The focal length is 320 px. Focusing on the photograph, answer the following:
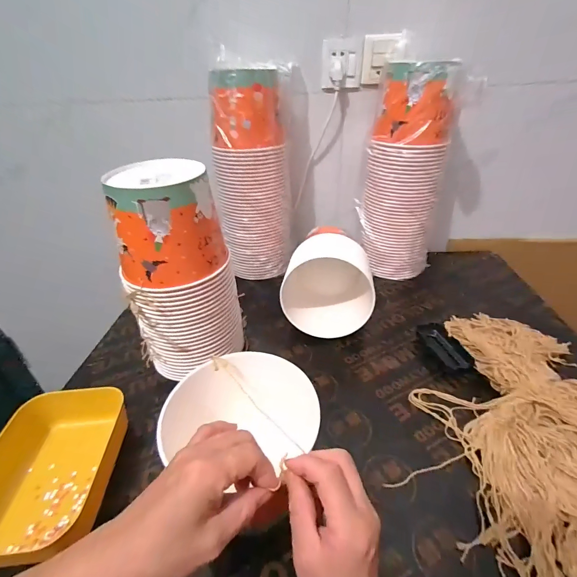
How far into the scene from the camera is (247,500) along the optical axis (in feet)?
0.795

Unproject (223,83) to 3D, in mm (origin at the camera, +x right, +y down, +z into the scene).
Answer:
(-121, -383, 594)

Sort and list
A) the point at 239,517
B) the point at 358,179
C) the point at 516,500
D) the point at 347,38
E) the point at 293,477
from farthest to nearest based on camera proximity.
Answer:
the point at 358,179 > the point at 347,38 > the point at 516,500 > the point at 293,477 > the point at 239,517

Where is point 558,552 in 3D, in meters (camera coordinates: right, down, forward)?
(0.279, 0.273, 0.329)

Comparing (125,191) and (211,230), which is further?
(211,230)

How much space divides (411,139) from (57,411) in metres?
0.738

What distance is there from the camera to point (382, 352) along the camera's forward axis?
0.577m

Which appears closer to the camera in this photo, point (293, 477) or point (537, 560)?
point (293, 477)

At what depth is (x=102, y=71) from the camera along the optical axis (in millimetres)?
655

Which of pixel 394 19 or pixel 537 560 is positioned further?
pixel 394 19

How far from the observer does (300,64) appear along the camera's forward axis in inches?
26.68

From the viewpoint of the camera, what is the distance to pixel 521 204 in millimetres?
902

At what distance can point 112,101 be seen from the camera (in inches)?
27.39

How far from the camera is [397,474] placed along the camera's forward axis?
1.313 feet

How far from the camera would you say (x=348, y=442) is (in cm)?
43.5

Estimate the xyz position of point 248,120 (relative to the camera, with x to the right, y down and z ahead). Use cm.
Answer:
(-7.7, -32.5, 61.7)

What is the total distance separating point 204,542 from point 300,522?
74 millimetres

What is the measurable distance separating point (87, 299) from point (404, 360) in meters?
0.655

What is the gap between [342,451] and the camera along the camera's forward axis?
0.273 m

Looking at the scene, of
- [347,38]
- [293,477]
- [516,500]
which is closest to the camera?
[293,477]

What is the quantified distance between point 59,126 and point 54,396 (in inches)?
19.32

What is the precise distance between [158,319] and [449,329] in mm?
497

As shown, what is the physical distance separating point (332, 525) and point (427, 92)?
2.157ft
